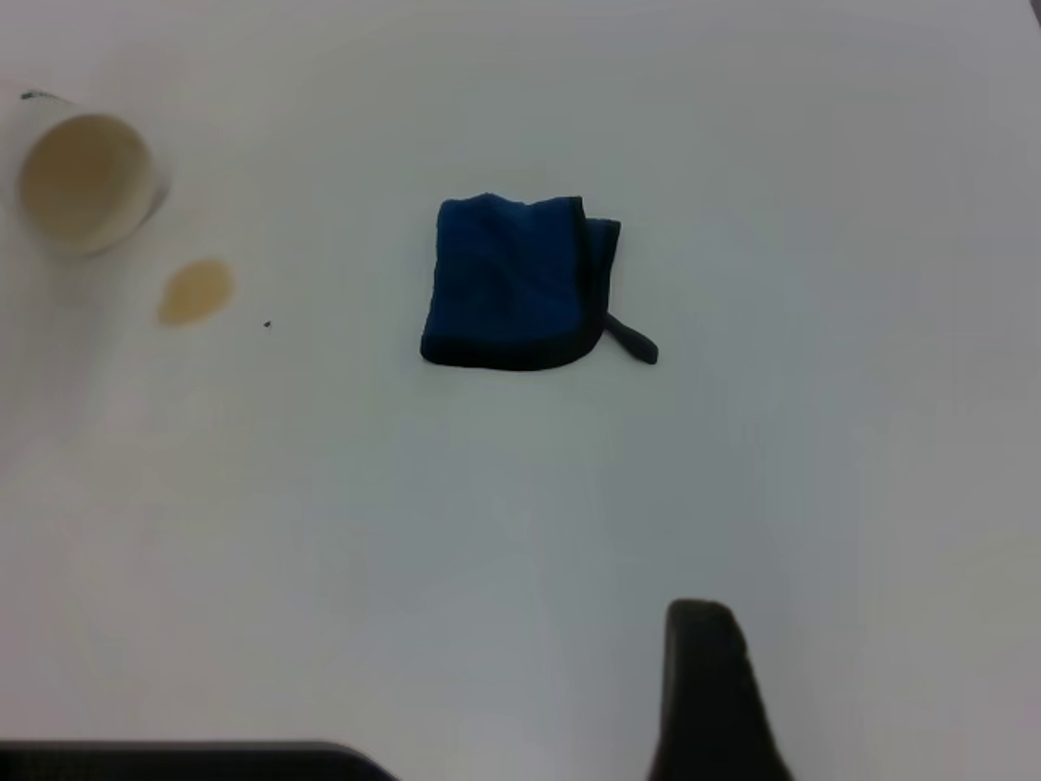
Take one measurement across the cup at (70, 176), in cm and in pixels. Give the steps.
Real span ~ 8.5 cm
Edge pixels: (48, 242), (92, 111)
Span in pixels = sqrt((92 - 48)**2 + (242 - 111)**2) = 138 px
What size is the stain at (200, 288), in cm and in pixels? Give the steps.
Real span ~ 4.8 cm
Edge pixels: (158, 310), (229, 275)
Span in pixels = sqrt((229 - 158)**2 + (310 - 275)**2) = 79 px
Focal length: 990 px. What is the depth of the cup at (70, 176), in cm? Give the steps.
Distance = focal length * real span / span in pixels = 990 * 8.5 / 138 = 61.0 cm
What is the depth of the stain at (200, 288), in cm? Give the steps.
Distance = focal length * real span / span in pixels = 990 * 4.8 / 79 = 60.2 cm
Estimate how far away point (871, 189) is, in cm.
63.0
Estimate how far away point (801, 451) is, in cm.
53.1
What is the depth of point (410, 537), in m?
0.516
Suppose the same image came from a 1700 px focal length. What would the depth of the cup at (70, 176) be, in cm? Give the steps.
Distance = focal length * real span / span in pixels = 1700 * 8.5 / 138 = 104.7 cm
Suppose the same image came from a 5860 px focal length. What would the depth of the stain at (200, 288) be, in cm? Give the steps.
Distance = focal length * real span / span in pixels = 5860 * 4.8 / 79 = 356.1 cm
